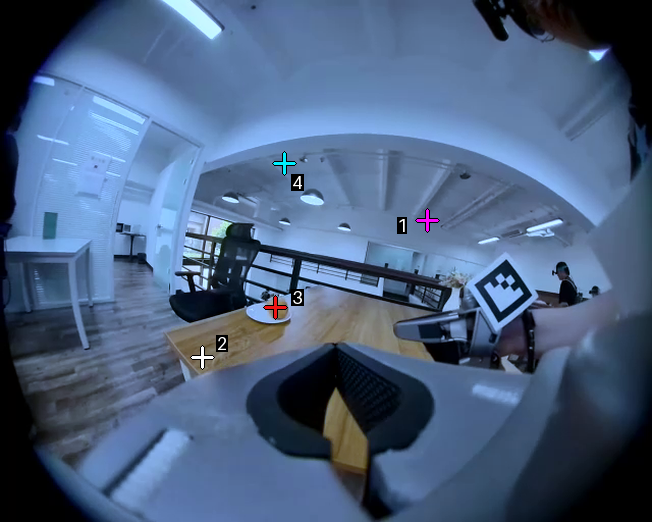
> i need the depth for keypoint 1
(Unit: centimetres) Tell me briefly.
About 561 cm.
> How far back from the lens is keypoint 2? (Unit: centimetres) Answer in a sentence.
Keypoint 2 sits about 23 cm away.
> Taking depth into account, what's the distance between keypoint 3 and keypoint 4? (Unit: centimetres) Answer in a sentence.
My estimate is 455 cm.
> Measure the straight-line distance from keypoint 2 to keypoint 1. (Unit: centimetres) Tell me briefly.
Estimated: 719 cm.
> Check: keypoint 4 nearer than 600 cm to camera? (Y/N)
Y
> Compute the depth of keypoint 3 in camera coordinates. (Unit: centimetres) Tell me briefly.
46 cm or so.
